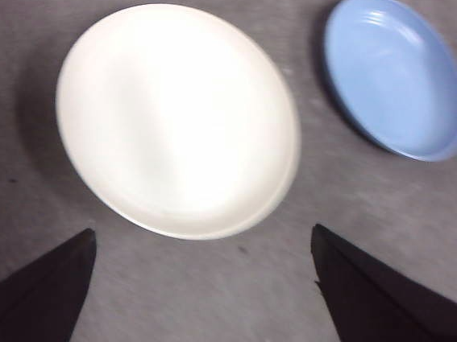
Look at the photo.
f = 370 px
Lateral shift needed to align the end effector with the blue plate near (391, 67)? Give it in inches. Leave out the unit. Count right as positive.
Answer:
9
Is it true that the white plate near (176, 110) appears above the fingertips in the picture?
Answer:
yes
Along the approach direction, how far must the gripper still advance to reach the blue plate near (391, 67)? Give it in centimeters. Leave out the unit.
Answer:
33
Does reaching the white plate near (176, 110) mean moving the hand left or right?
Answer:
left
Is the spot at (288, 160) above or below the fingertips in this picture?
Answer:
above
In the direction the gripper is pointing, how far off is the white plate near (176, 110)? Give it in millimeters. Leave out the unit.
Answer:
206
